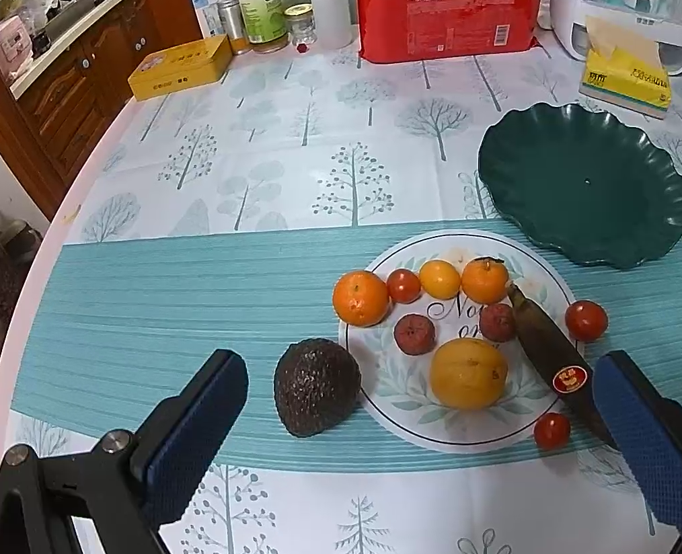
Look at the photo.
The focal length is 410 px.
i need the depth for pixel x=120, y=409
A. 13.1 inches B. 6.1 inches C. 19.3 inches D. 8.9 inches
A.

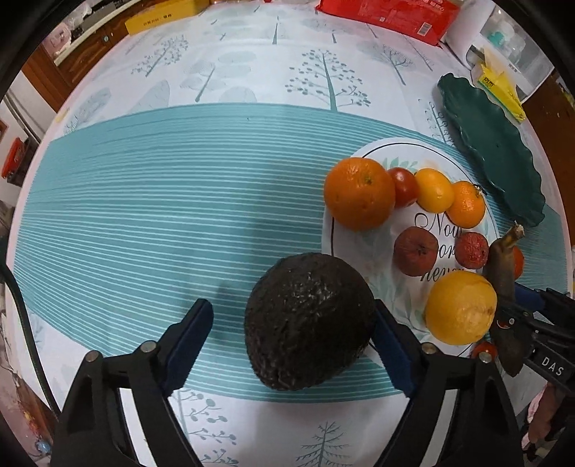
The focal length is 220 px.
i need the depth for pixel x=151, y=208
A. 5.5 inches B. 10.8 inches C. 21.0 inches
A.

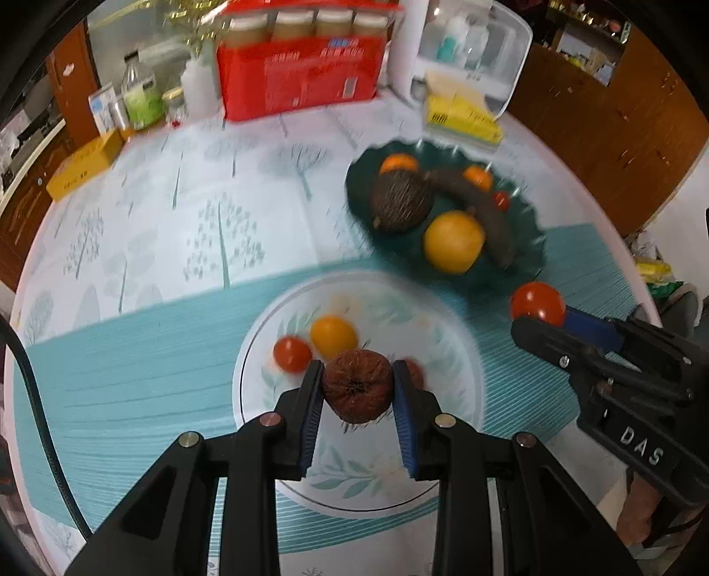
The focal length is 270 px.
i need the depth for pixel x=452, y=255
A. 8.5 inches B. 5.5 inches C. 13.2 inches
A.

